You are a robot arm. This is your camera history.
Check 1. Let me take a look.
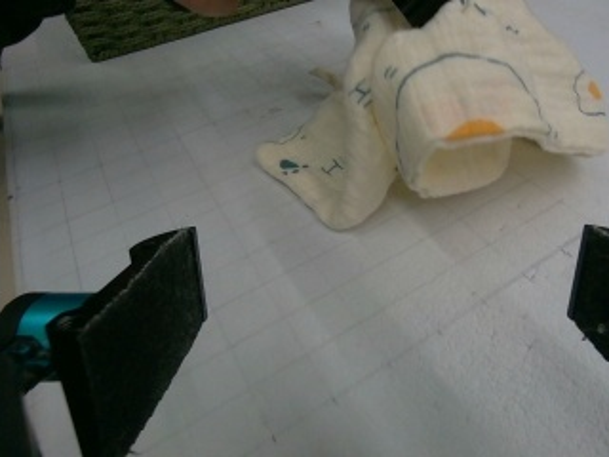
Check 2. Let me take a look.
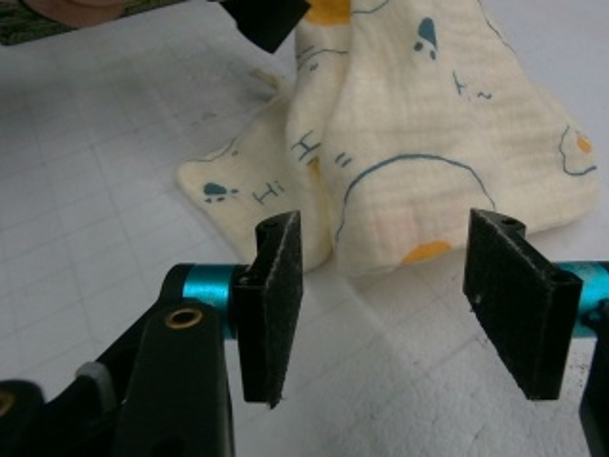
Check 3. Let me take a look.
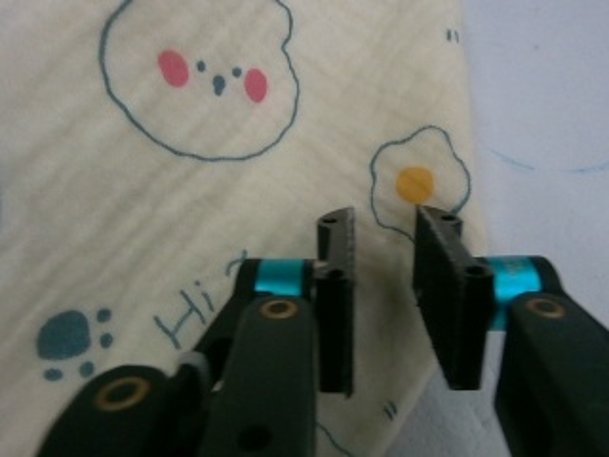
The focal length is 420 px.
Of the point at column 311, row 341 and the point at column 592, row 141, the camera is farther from the point at column 592, row 141.
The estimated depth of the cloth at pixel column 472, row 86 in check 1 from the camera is 6.1 inches.
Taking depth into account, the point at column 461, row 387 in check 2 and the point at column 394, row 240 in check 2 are 2.1 inches apart.
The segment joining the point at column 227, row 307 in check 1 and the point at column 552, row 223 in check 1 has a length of 6.0 inches.
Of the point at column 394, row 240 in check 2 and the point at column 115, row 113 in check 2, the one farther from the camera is the point at column 115, row 113 in check 2.
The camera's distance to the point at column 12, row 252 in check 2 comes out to 7.6 inches.
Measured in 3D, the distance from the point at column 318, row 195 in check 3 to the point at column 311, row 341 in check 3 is 2.2 inches.
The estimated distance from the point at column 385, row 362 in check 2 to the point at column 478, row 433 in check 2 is 1.4 inches.
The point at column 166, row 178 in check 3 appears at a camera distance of 4.7 inches.
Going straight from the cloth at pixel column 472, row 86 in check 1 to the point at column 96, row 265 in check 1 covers 7.3 inches.
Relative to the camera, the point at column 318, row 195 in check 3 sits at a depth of 4.4 inches.
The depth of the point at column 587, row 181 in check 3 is 4.5 inches.
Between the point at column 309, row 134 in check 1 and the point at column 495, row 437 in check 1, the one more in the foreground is the point at column 495, row 437 in check 1.
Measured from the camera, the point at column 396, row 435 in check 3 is 3.7 inches away.
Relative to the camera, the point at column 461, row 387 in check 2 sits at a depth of 5.3 inches.
